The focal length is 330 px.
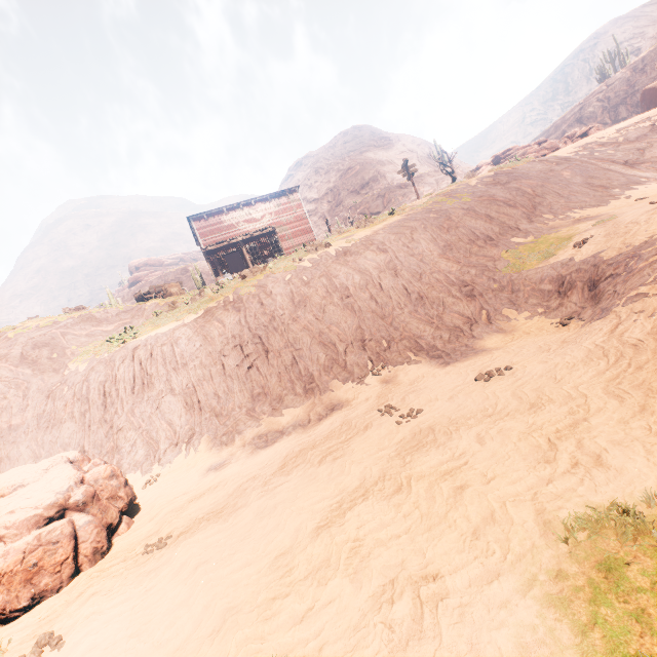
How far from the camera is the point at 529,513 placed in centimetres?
346

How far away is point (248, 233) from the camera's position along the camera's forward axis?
2741 cm

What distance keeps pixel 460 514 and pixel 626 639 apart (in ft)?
5.53

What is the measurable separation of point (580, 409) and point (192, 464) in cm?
962

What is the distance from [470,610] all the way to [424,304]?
10386mm

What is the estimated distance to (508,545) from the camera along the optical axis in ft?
10.5

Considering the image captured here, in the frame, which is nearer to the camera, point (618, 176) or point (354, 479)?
point (354, 479)

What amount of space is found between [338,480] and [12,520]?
231 inches

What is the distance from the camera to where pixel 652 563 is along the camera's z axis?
2.58m

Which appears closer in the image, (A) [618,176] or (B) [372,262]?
(B) [372,262]

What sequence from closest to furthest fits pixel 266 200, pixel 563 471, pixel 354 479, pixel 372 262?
pixel 563 471, pixel 354 479, pixel 372 262, pixel 266 200

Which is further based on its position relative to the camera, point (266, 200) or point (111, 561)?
point (266, 200)

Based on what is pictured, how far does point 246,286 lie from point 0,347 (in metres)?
12.4

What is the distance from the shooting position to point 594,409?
474cm

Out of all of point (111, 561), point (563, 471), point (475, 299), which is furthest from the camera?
point (475, 299)

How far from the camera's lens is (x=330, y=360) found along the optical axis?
38.2 feet

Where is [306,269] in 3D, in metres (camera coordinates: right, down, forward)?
(-0.97, -2.59, 14.40)

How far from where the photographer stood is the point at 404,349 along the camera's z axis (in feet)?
36.6

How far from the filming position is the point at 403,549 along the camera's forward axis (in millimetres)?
3645

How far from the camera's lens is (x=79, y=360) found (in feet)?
50.3

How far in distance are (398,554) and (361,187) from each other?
5932 cm

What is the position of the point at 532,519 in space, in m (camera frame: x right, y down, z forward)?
(2.11, 1.98, 3.40)

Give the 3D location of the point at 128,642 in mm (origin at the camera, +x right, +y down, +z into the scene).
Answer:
(-2372, 3726, 3902)
